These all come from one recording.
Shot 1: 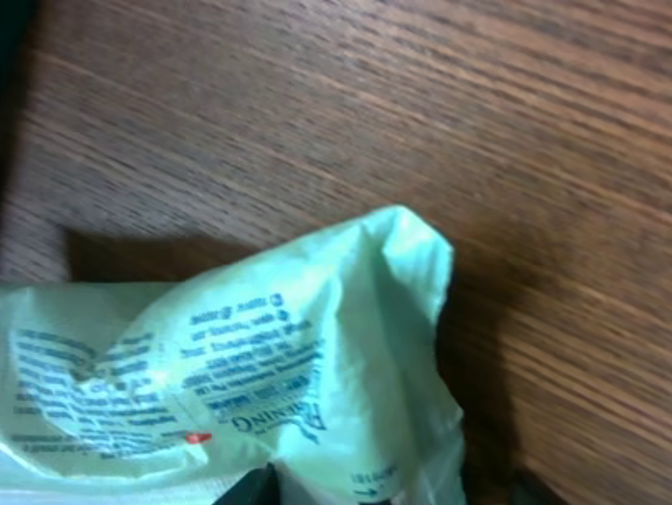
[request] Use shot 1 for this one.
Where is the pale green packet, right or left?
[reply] left
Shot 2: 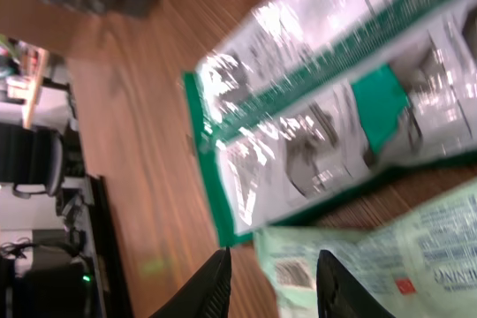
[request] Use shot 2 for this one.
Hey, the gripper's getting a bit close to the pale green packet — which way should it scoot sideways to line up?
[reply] right
